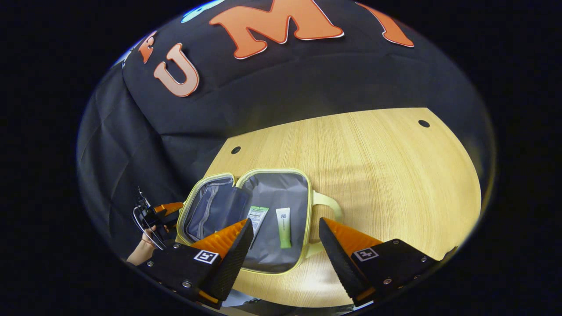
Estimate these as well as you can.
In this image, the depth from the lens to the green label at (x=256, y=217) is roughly 32.9 cm.
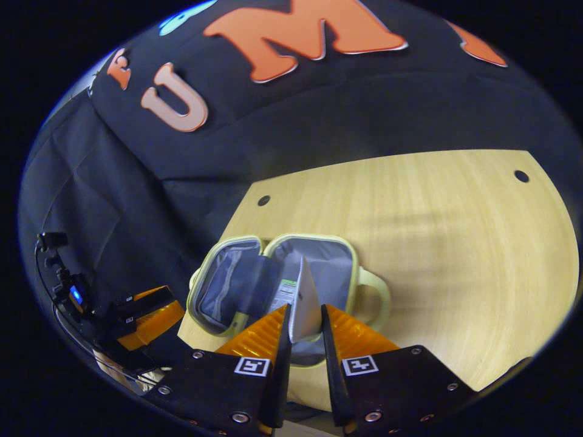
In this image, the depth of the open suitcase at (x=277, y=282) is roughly 41.3 cm.
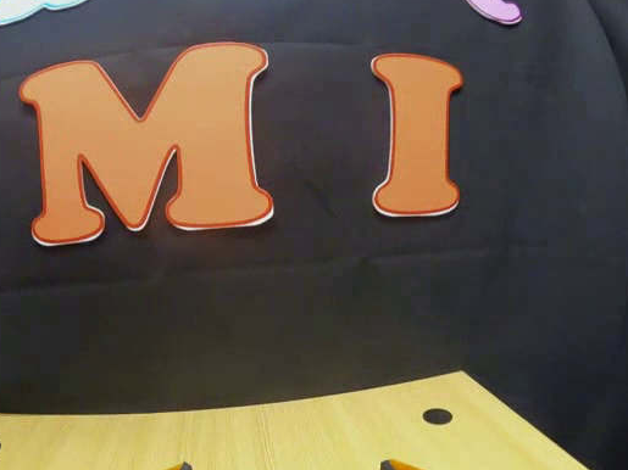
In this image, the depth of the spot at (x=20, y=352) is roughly 49.7 cm.
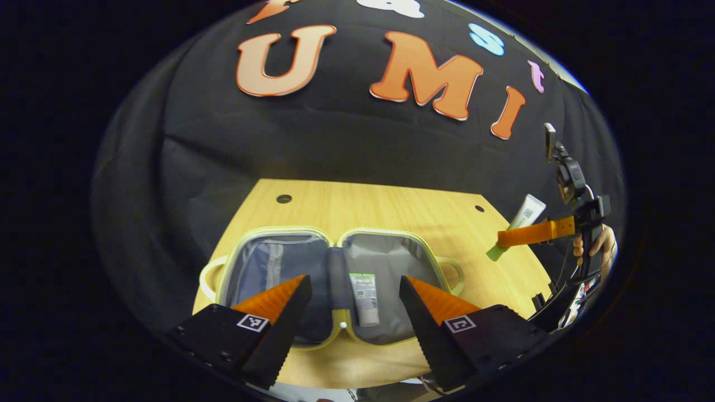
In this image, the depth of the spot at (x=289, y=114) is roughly 48.8 cm.
